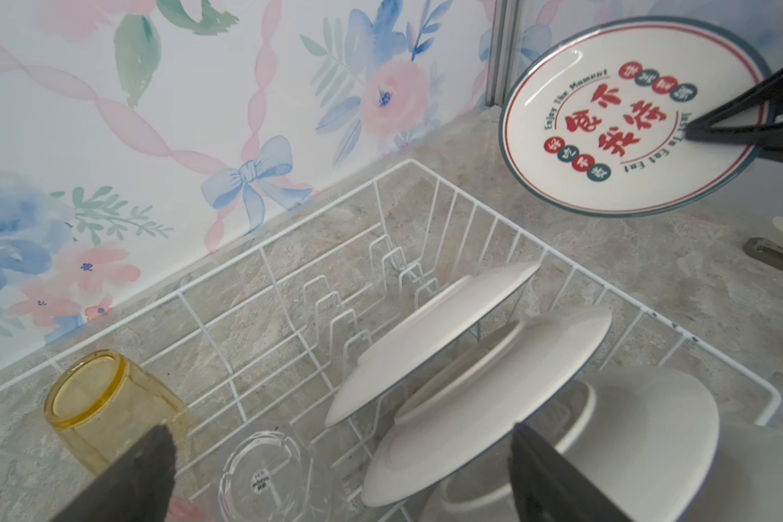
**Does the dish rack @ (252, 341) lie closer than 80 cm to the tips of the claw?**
yes

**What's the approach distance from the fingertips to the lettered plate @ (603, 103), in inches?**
~12.4 in

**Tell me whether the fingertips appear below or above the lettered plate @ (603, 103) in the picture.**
below

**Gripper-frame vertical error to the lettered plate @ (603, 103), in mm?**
up 31 mm

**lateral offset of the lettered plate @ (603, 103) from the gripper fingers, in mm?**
right 265 mm

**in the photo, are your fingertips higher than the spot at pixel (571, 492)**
yes

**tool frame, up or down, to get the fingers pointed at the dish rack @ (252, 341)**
down

